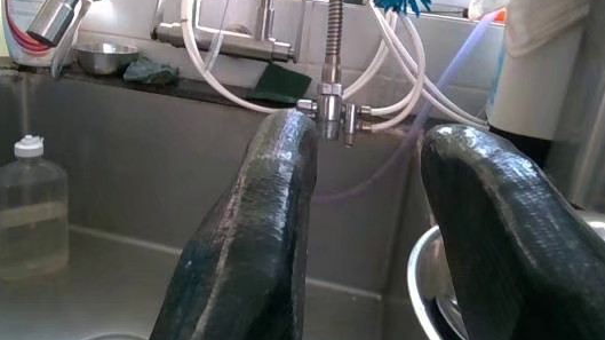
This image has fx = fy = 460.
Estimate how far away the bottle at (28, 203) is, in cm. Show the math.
Actual span ~ 17.3 cm
Endpoints: (28, 135), (30, 275)
Apparent span = sqrt((30 - 28)**2 + (275 - 135)**2) = 140 px
Distance = focal length * actual span / apparent span = 460 * 17.3 / 140 = 56.8 cm
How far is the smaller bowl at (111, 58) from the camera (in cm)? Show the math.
Actual span ~ 7.4 cm
Endpoints: (78, 58), (136, 58)
Apparent span = 136 - 78 = 58 px
Distance = focal length * actual span / apparent span = 460 * 7.4 / 58 = 58.7 cm
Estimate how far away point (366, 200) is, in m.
0.55
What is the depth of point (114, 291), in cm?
54.5
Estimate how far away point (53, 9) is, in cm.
35.7
